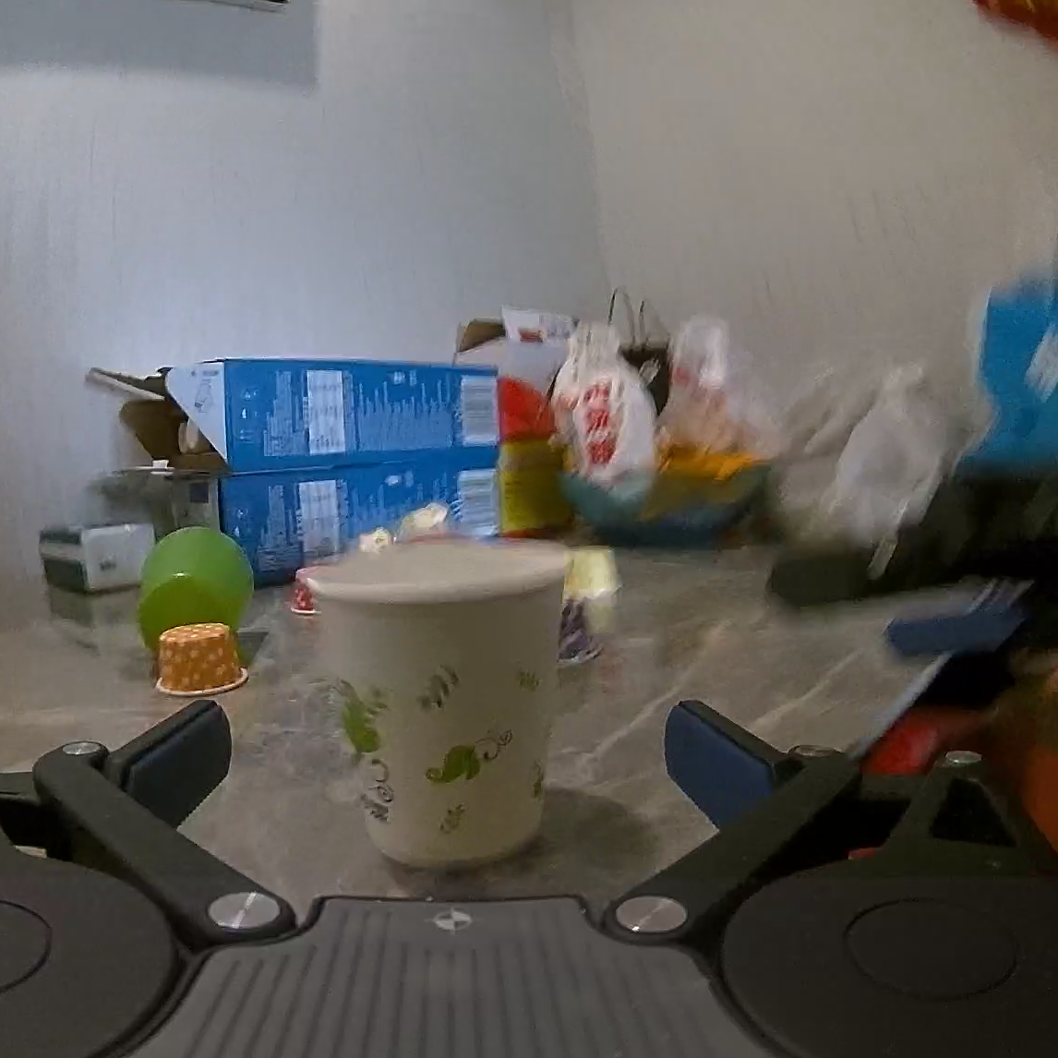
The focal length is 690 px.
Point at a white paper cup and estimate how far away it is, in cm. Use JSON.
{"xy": [450, 706], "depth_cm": 16.2}
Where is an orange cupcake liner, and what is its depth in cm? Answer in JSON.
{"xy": [200, 655], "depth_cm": 32.8}
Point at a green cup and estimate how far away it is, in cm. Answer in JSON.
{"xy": [193, 581], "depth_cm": 36.1}
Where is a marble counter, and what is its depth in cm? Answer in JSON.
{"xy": [724, 680], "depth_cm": 30.2}
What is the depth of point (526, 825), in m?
0.18
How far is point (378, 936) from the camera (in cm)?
5.6
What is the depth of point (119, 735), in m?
0.27
